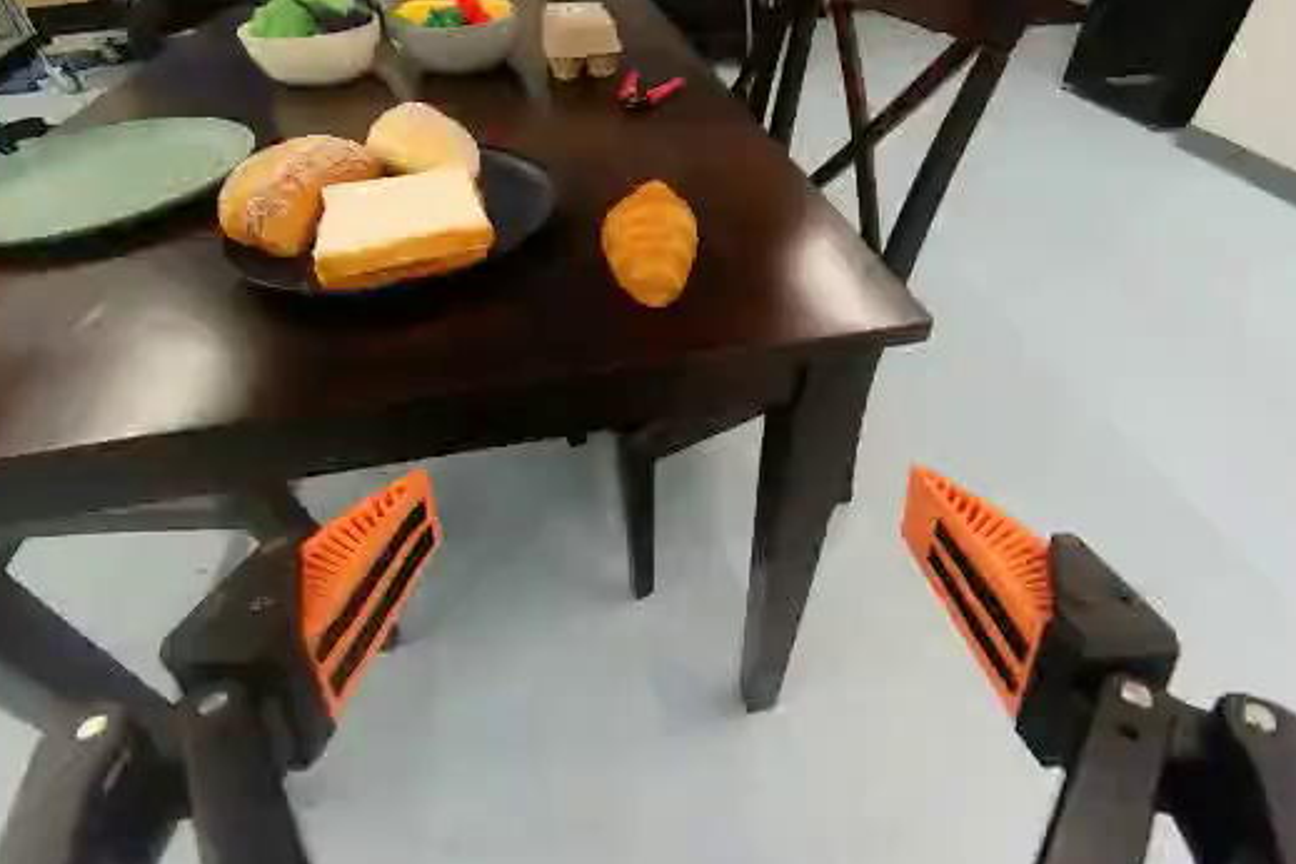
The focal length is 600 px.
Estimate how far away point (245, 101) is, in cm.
73.7
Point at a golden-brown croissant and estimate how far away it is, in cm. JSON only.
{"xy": [650, 230], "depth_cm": 40.9}
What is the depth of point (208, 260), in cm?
45.1
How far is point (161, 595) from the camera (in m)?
0.994
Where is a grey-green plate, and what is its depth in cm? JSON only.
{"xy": [73, 186], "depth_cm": 54.0}
